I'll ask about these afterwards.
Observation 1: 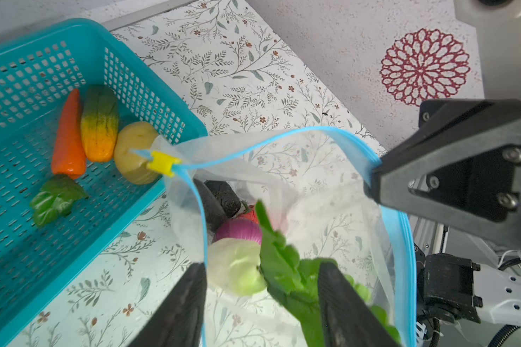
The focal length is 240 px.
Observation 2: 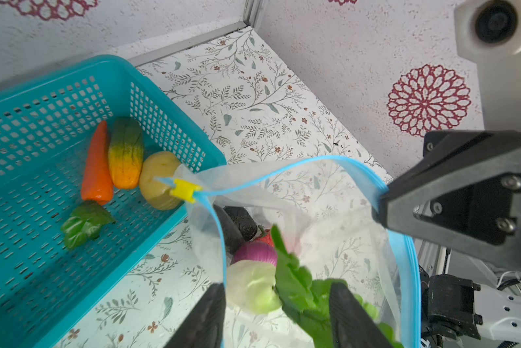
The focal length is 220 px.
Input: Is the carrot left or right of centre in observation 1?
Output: Left
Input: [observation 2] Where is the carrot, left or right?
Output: Left
